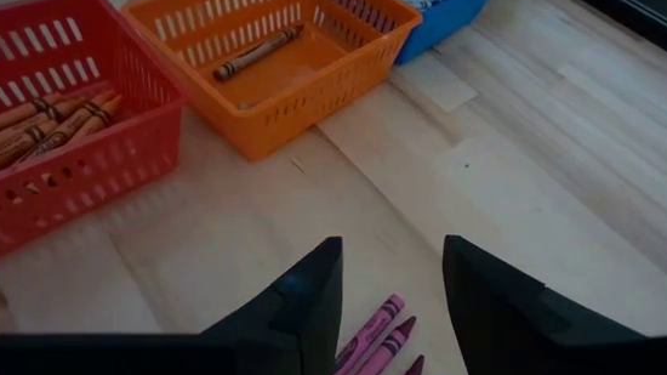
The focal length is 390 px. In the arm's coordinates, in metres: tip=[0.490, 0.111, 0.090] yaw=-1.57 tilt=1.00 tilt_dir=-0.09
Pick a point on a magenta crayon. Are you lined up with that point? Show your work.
Magenta crayon: at (387, 350)
Going straight down, the gripper lands at: (354, 340)
Offset right in the image ~ 0.016 m
Offset up in the image ~ -0.004 m
Image right, in the arm's axes = (cos(yaw), sin(yaw)) = (cos(-1.57), sin(-1.57)) = (0.001, -1.000)
Image up, in the arm's axes = (-sin(yaw), cos(yaw)) = (1.000, 0.001)
Move = offset right * image right + offset up * image up = 0.016 * (0.001, -1.000) + (-0.004) * (1.000, 0.001) = (-0.004, -0.016) m
Goal = tip + move = (0.490, 0.111) + (-0.004, -0.016) = (0.486, 0.095) m
Length of the move = sqrt((-0.004)**2 + (-0.016)**2) = 0.016 m
Lined up (within 0.02 m)? 0.016 < 0.02, so yes
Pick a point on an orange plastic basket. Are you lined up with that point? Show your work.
Orange plastic basket: at (212, 17)
Going straight down, the gripper lands at: (354, 340)
Offset right in the image ~ -0.101 m
Offset up in the image ~ 0.195 m
Image right, in the arm's axes = (cos(yaw), sin(yaw)) = (cos(-1.57), sin(-1.57)) = (0.001, -1.000)
Image up, in the arm's axes = (-sin(yaw), cos(yaw)) = (1.000, 0.001)
Move = offset right * image right + offset up * image up = -0.101 * (0.001, -1.000) + 0.195 * (1.000, 0.001) = (0.195, 0.101) m
Goal = tip + move = (0.490, 0.111) + (0.195, 0.101) = (0.685, 0.212) m
Length of the move = sqrt(0.195**2 + 0.101**2) = 0.220 m
Lined up (within 0.02 m)? 0.220 >= 0.02, so no
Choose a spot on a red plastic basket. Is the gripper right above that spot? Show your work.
Red plastic basket: at (53, 44)
Going straight down, the gripper lands at: (354, 340)
Offset right in the image ~ -0.179 m
Offset up in the image ~ 0.145 m
Image right, in the arm's axes = (cos(yaw), sin(yaw)) = (cos(-1.57), sin(-1.57)) = (0.001, -1.000)
Image up, in the arm's axes = (-sin(yaw), cos(yaw)) = (1.000, 0.001)
Move = offset right * image right + offset up * image up = -0.179 * (0.001, -1.000) + 0.145 * (1.000, 0.001) = (0.145, 0.179) m
Goal = tip + move = (0.490, 0.111) + (0.145, 0.179) = (0.635, 0.290) m
Length of the move = sqrt(0.145**2 + 0.179**2) = 0.230 m
Lined up (within 0.02 m)? 0.230 >= 0.02, so no
